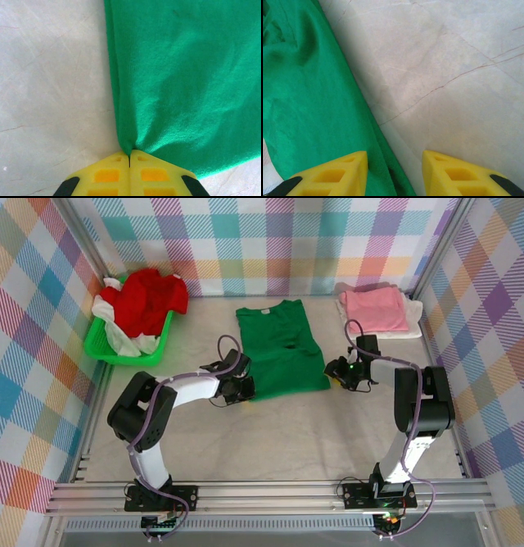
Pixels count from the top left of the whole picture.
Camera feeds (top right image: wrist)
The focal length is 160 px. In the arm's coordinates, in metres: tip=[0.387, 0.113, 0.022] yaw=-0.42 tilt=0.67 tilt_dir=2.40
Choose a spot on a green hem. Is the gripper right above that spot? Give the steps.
Green hem: pixel (311, 102)
Spot straight below the gripper: (403, 150)
Gap right in the image ≈ -0.092 m
Gap up in the image ≈ 0.019 m
Image right, in the arm's axes = (cos(yaw), sin(yaw)) = (cos(-0.42), sin(-0.42)) = (0.913, -0.408)
Image up, in the arm's axes = (-sin(yaw), cos(yaw)) = (0.408, 0.913)
Move = gap right × image right + gap up × image up = -0.092 × (0.913, -0.408) + 0.019 × (0.408, 0.913) = (-0.076, 0.055) m
Target = tip + move = (0.387, 0.113) + (-0.076, 0.055) = (0.311, 0.168) m
Length of the move = √((-0.076)² + 0.055²) = 0.094 m
Lined up (within 0.02 m)? 0.094 ≥ 0.02, so no
